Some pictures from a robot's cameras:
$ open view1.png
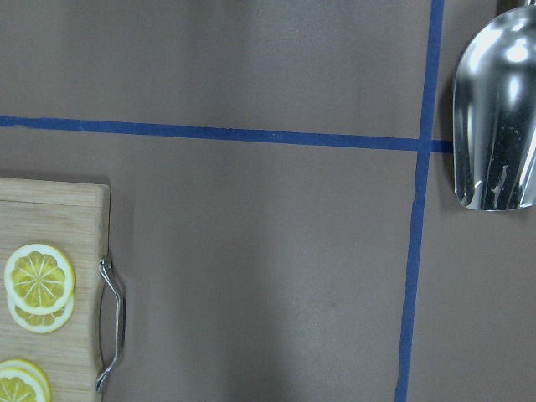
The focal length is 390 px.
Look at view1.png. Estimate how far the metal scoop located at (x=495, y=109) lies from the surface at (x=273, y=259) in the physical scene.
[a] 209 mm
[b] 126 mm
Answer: [a]
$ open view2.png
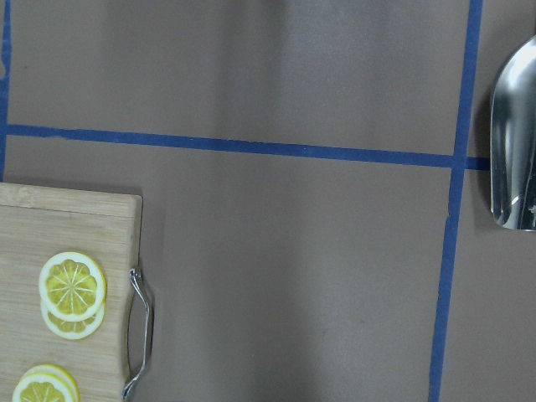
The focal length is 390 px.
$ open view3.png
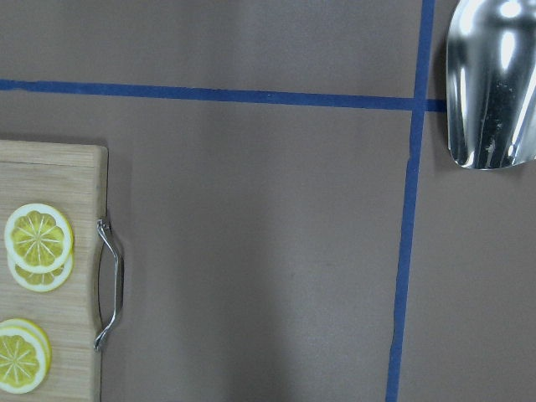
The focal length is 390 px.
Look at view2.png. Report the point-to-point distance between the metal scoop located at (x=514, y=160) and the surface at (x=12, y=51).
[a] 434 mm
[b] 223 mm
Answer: [a]
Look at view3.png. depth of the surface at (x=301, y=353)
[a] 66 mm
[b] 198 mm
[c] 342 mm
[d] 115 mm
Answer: [c]
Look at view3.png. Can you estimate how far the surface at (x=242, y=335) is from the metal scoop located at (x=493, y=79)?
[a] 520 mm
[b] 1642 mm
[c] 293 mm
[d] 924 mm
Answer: [c]
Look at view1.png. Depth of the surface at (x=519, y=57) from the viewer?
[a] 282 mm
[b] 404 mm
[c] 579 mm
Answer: [a]
